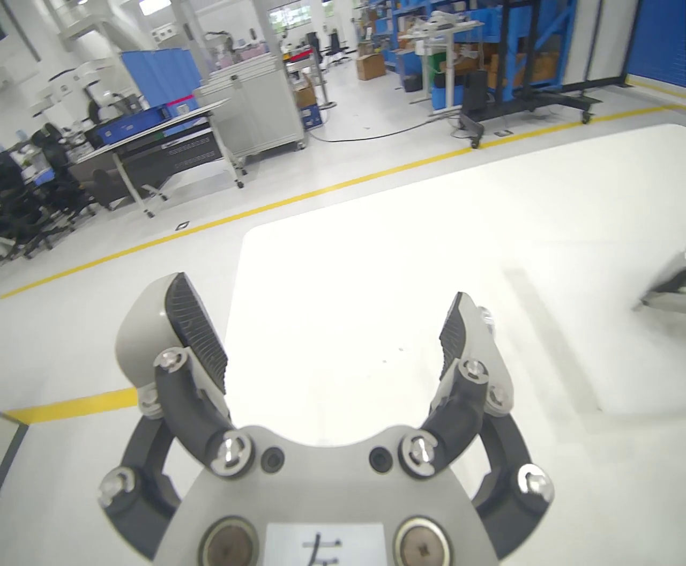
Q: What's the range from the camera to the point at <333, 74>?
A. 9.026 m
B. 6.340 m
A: B
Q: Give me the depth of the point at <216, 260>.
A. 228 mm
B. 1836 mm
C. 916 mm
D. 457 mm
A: B
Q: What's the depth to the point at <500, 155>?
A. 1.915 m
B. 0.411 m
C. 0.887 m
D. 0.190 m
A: A
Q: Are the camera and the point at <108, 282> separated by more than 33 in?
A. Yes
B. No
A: A
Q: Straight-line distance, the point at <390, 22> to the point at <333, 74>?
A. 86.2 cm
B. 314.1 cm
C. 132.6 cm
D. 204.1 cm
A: D
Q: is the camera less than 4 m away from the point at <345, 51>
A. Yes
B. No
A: B
